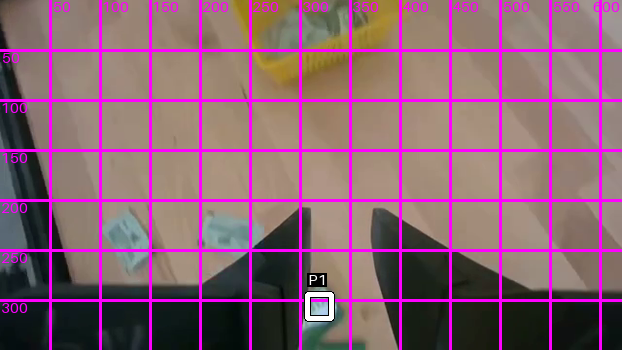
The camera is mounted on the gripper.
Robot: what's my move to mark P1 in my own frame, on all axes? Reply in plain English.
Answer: Go 0.003 meters to the left, 0.153 meters down and 0.124 meters forward.
